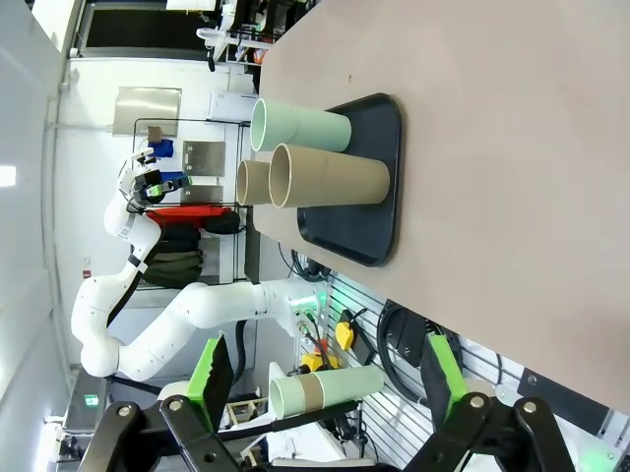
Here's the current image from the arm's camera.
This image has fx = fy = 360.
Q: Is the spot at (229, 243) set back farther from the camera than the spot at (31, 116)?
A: yes
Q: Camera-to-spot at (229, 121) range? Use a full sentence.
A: In this image, the depth of the spot at (229, 121) is roughly 13.3 feet.
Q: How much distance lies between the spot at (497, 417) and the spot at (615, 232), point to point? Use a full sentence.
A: The spot at (497, 417) and the spot at (615, 232) sit about 0.8 feet from each other.
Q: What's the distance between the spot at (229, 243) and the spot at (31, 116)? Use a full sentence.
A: The direct distance between the spot at (229, 243) and the spot at (31, 116) works out to 9.5 feet.
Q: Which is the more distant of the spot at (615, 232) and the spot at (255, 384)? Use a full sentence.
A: In this photo, of the spot at (615, 232) and the spot at (255, 384), the more distant one is the spot at (255, 384).
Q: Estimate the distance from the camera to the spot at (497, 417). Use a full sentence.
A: From the viewpoint of this photo, the spot at (497, 417) is 0.3 feet away.
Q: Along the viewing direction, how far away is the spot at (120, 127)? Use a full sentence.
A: The spot at (120, 127) is at a depth of 12.1 feet.
